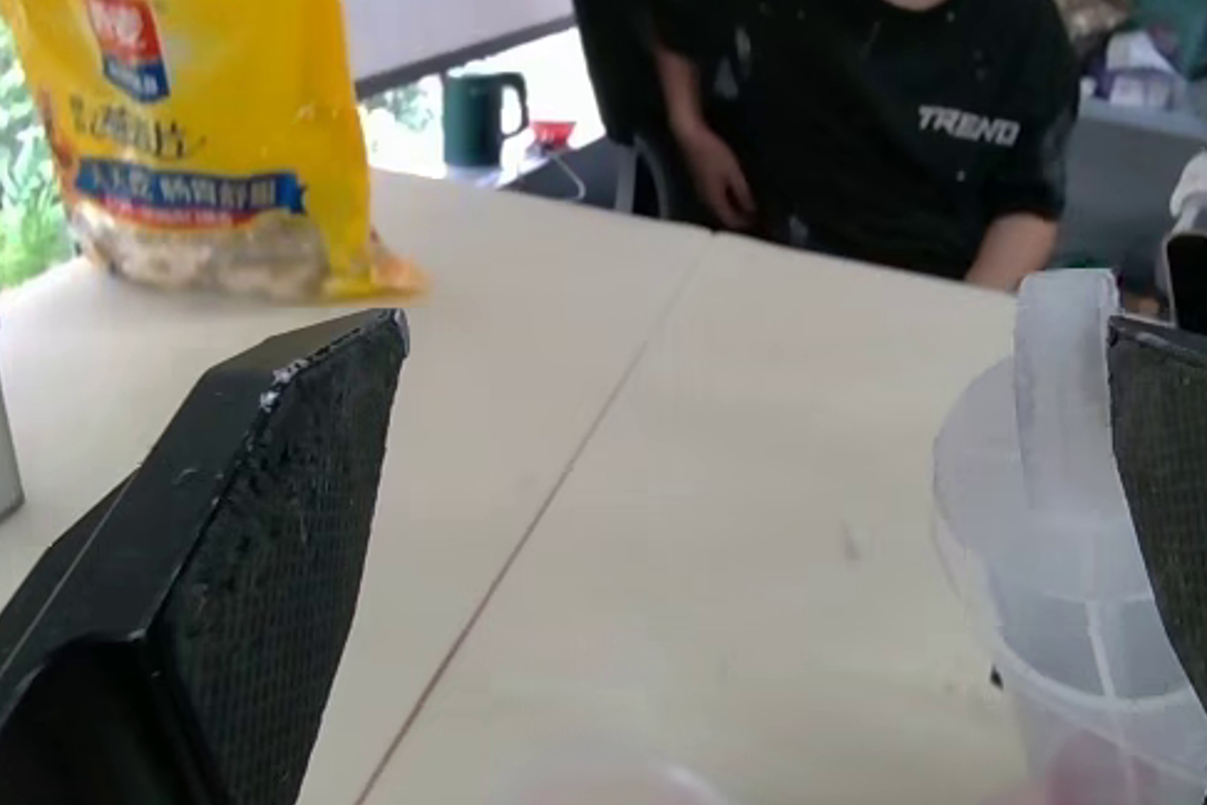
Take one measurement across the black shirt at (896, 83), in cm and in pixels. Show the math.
True size ≈ 47.9 cm
Opposite edges: (658, 38), (1073, 118)
Size in pixels = √((1073 - 658)² + (118 - 38)²) = 423 px
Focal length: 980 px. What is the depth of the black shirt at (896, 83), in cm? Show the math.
Distance from the camera = focal length × true size / size in pixels = 980 × 47.9 / 423 = 111.0 cm
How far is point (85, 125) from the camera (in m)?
0.553
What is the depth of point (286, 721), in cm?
7.1
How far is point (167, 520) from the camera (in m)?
0.062
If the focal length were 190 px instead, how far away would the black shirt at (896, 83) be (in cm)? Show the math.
Distance from the camera = focal length × true size / size in pixels = 190 × 47.9 / 423 = 21.5 cm
